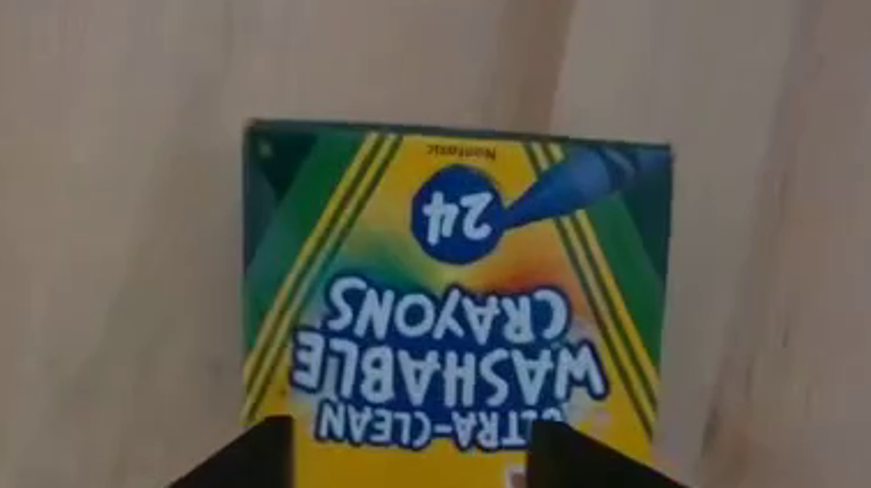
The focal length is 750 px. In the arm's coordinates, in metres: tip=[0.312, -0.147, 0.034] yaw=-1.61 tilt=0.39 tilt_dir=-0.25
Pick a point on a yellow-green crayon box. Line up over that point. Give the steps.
Yellow-green crayon box: pixel (457, 249)
Spot straight below the gripper: (411, 448)
Offset right in the image ~ 0.007 m
Offset up in the image ~ 0.032 m
Image right, in the arm's axes = (cos(yaw), sin(yaw)) = (cos(-1.61), sin(-1.61)) = (-0.039, -0.999)
Image up, in the arm's axes = (-sin(yaw), cos(yaw)) = (0.999, -0.039)
Move = offset right * image right + offset up * image up = 0.007 * (-0.039, -0.999) + 0.032 * (0.999, -0.039) = (0.032, -0.008) m
Target = tip + move = (0.312, -0.147) + (0.032, -0.008) = (0.344, -0.155) m
Length of the move = sqrt(0.032**2 + (-0.008)**2) = 0.033 m
Lined up to begin with (within 0.02 m)? 0.033 >= 0.02, so no
